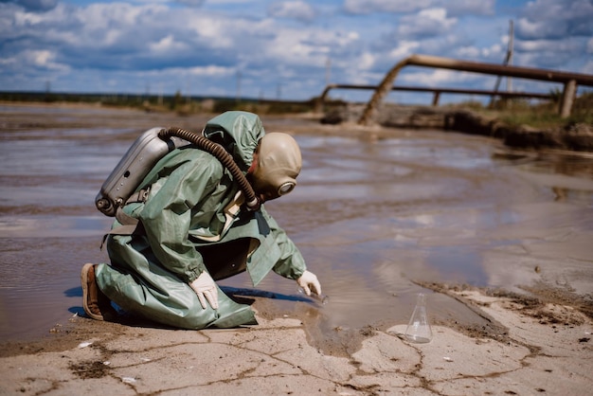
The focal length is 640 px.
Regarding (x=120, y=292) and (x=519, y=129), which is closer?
(x=120, y=292)

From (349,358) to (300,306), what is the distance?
90cm

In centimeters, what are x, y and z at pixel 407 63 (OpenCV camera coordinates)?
(286, -347, 1652)

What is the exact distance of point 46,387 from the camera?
263 centimetres

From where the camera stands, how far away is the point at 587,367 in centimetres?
318

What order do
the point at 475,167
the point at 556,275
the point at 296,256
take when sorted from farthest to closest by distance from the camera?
the point at 475,167 → the point at 556,275 → the point at 296,256

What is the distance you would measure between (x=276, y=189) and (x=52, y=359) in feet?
4.57

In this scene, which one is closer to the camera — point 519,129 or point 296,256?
point 296,256

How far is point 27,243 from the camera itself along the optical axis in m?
5.12

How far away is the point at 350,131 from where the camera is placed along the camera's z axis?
1944 centimetres

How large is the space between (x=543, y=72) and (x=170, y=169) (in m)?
13.1

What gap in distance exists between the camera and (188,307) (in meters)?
3.36

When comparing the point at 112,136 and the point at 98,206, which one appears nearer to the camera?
the point at 98,206

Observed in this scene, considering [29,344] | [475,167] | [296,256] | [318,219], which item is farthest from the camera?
[475,167]

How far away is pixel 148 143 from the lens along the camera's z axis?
3.45 m

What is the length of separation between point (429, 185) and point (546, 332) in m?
5.91

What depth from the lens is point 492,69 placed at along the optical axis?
49.0 feet

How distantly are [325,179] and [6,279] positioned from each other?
594cm

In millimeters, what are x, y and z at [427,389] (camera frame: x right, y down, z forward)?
(576, 842, 2820)

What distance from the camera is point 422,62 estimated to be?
1614 cm

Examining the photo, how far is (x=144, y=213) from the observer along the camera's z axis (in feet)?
10.6

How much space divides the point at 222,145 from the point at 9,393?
5.28ft

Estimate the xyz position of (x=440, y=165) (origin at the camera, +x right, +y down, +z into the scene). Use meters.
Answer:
(2.63, -0.60, 11.76)
